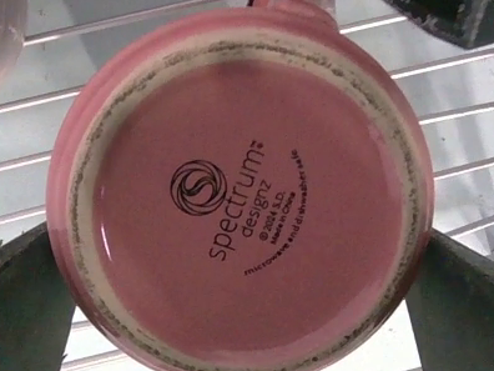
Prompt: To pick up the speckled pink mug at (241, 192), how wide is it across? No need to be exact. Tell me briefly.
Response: 3 inches wide.

